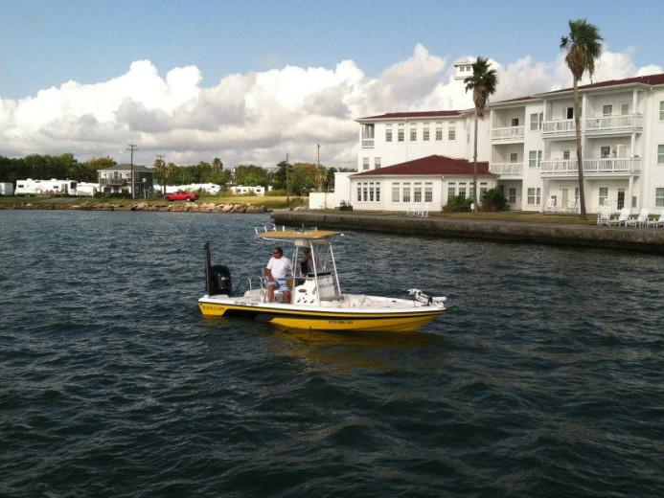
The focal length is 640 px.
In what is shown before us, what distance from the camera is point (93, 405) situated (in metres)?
12.5

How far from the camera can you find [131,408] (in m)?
12.3

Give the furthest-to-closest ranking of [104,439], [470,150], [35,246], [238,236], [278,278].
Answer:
[470,150] > [238,236] > [35,246] > [278,278] > [104,439]

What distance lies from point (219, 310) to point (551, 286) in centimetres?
1380

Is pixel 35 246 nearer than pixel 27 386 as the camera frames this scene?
No

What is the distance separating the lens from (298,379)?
1395 cm

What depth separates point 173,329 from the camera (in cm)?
1876

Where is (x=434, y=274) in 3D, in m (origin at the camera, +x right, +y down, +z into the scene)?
(4.71, 1.17, 29.20)

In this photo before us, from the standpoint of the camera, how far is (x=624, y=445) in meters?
10.3

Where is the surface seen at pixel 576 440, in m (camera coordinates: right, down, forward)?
(4.08, 3.19, 10.54)

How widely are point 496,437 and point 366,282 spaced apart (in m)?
16.7

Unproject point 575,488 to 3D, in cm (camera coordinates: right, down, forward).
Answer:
(345, 340, 896)

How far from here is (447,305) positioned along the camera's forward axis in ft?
71.6

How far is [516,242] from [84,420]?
3515cm

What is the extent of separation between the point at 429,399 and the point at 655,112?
149ft

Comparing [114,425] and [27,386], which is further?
[27,386]

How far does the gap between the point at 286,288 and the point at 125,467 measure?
8864mm

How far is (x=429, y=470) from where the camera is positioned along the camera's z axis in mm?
9561

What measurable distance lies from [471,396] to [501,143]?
170ft

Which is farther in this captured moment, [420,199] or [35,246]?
[420,199]

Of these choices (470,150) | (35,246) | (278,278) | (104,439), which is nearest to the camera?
(104,439)

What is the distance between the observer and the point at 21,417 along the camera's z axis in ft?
39.2

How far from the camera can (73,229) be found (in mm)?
62932
